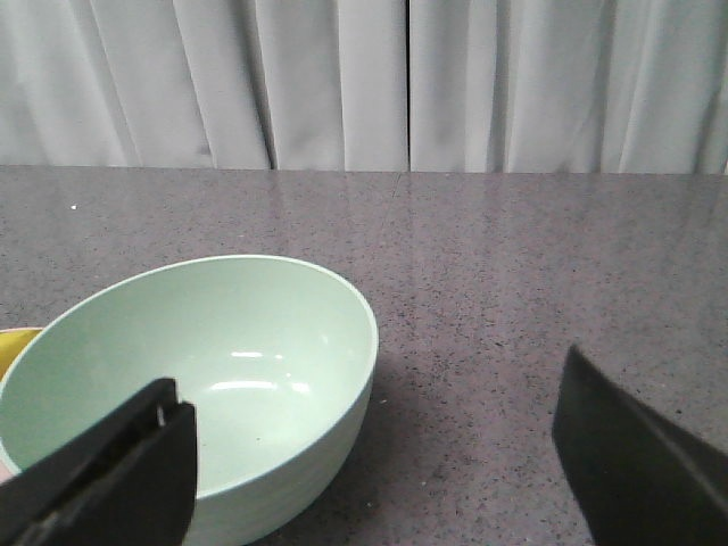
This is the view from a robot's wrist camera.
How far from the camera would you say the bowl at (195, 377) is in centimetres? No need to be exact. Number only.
40
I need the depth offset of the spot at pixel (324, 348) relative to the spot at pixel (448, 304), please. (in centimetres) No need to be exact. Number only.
-12
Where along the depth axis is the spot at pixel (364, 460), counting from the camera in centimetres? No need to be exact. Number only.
36
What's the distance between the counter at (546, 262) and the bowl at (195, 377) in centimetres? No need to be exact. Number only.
35
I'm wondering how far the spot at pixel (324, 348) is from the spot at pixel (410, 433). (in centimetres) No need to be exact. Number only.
8
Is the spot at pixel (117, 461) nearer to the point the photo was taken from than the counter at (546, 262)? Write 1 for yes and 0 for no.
1
